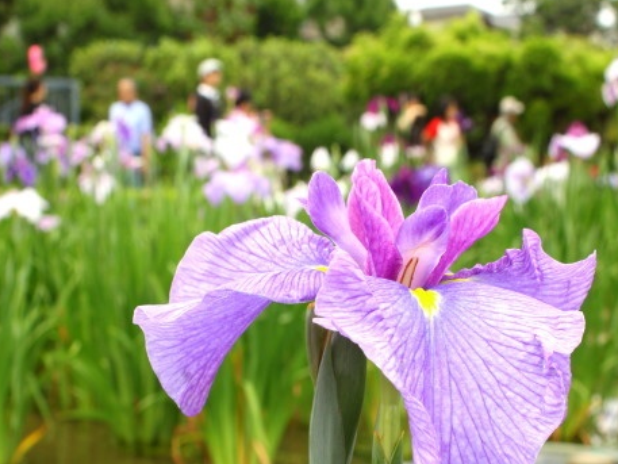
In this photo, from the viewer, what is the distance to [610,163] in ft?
18.1

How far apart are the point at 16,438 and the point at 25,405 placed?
101mm

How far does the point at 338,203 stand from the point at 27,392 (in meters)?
2.43

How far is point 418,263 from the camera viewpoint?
54 cm

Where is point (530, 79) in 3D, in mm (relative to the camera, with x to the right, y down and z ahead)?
(4167, -2871, 17147)

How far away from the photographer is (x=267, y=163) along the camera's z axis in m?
4.30

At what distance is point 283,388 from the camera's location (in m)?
2.62

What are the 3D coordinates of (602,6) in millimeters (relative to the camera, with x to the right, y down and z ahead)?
(18338, -14116, 57288)

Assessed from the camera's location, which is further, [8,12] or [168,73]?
[8,12]

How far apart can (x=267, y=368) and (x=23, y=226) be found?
4.66ft

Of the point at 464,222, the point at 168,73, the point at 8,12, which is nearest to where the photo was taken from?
the point at 464,222

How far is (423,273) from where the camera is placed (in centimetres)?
54

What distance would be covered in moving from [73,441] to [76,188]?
171 cm

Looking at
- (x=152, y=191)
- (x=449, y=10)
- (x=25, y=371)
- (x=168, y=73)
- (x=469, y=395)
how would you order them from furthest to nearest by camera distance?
(x=449, y=10) > (x=168, y=73) > (x=152, y=191) > (x=25, y=371) > (x=469, y=395)

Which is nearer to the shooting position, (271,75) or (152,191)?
(152,191)

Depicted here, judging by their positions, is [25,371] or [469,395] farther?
[25,371]

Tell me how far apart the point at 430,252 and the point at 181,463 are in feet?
7.80

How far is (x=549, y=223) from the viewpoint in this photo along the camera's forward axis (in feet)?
11.7

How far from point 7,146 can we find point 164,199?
62.5 inches

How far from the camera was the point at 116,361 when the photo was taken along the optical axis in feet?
8.95

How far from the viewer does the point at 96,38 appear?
23123 mm

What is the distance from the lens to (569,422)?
9.78 ft

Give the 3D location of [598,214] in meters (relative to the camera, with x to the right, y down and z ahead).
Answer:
(1.25, -0.08, 3.94)
